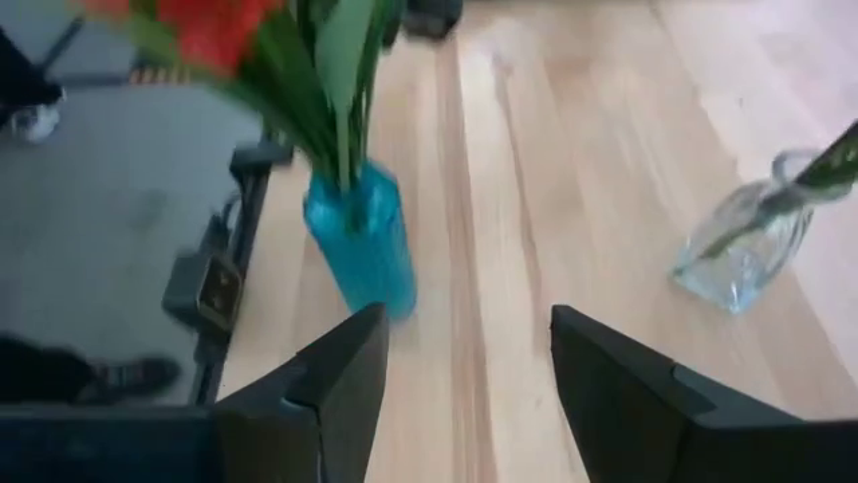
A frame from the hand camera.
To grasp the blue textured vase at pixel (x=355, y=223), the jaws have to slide left.
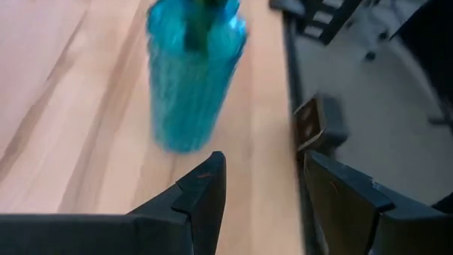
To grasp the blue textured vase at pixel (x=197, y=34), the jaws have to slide left.
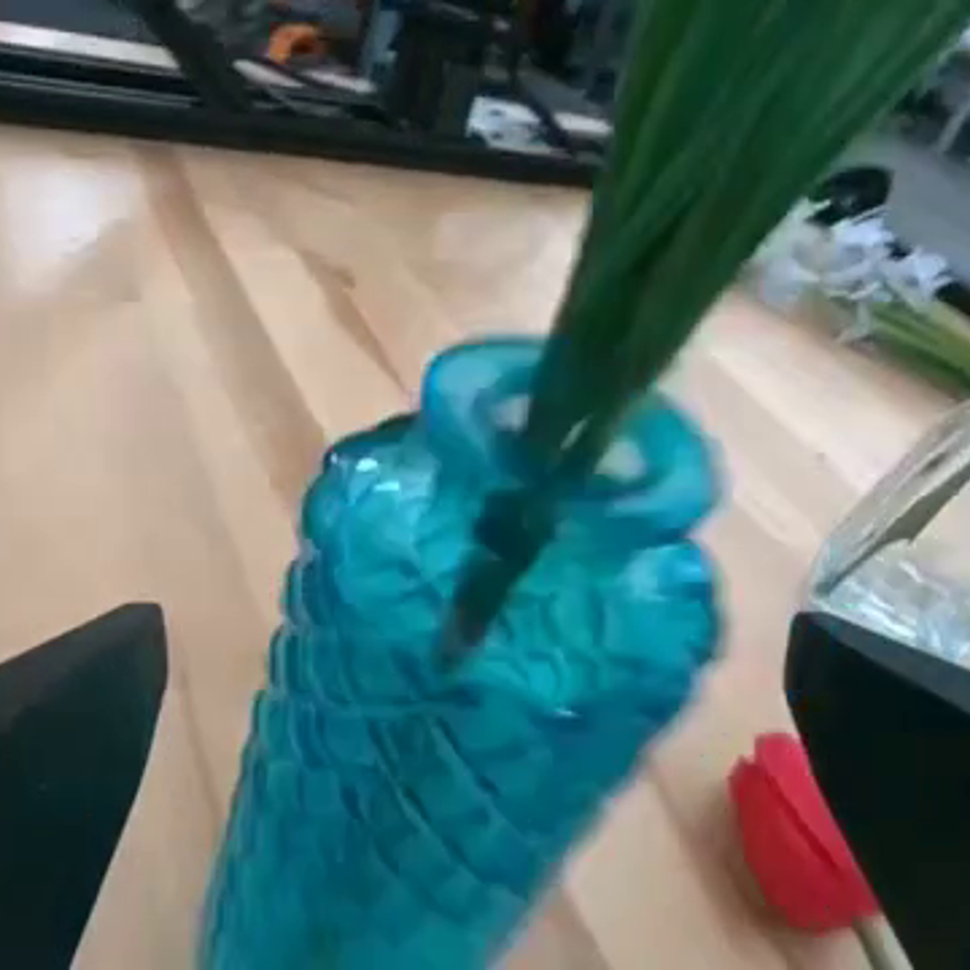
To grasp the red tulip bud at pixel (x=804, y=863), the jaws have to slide right.
